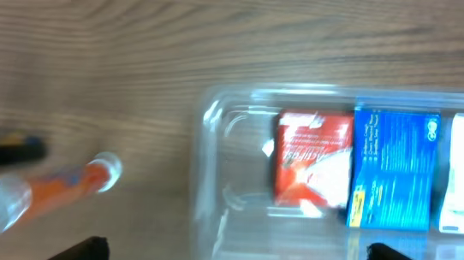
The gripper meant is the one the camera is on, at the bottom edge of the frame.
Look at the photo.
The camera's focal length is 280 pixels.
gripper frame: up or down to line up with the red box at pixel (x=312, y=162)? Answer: down
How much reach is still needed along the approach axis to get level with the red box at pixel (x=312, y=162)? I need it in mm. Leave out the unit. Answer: 159
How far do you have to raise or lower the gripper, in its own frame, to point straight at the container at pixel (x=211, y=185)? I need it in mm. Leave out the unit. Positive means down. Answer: 87
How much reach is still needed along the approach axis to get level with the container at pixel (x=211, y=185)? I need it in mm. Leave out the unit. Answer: 181
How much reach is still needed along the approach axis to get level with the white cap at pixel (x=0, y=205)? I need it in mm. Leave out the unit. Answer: 61
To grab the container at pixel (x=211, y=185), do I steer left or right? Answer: left
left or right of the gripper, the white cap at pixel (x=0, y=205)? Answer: left
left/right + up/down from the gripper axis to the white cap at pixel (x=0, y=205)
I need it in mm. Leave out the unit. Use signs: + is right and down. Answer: [-138, 26]
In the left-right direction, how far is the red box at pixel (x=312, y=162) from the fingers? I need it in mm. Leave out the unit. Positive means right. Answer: 70
